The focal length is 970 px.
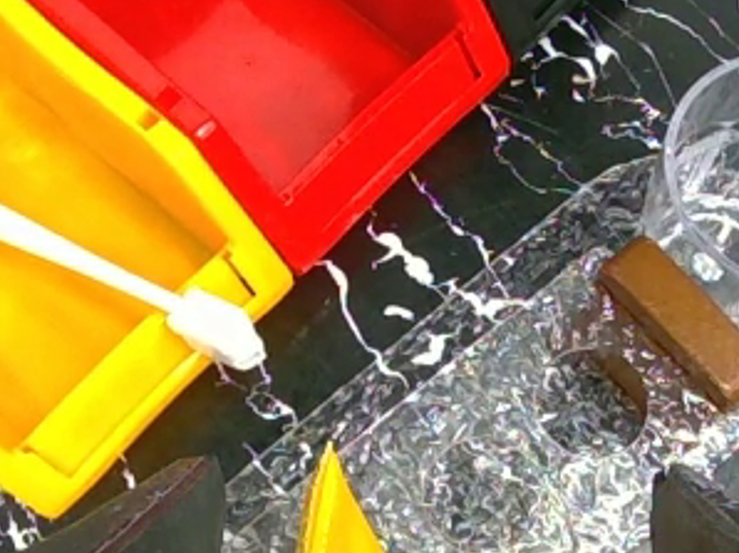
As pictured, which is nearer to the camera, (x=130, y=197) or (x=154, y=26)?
(x=130, y=197)

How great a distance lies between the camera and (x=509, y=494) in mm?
285

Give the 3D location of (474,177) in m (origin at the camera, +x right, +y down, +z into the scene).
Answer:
(0.044, -0.040, 0.401)

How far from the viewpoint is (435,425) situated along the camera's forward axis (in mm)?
292

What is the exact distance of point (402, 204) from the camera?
1.306 feet

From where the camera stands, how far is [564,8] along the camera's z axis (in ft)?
1.276

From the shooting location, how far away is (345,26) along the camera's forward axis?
42.6cm

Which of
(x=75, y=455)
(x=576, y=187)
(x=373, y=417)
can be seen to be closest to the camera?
(x=75, y=455)

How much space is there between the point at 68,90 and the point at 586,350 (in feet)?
0.653

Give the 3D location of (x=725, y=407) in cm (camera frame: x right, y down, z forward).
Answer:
(10.8, 4.0, 28.5)

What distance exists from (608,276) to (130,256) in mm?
192

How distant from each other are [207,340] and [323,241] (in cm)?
6.2

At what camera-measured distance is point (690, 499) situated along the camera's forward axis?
125 millimetres

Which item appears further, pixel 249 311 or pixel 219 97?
pixel 219 97

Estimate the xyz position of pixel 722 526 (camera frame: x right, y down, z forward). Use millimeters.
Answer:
(42, 30, 110)

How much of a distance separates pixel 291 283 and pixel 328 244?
0.020m

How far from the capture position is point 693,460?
0.940ft

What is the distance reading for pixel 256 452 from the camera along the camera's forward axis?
363 millimetres

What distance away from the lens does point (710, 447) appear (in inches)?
11.54

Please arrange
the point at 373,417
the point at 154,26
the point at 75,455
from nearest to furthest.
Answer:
the point at 75,455
the point at 373,417
the point at 154,26

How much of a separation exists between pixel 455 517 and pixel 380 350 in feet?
0.342

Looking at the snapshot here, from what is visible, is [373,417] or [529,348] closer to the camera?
[529,348]

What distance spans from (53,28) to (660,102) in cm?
24.0
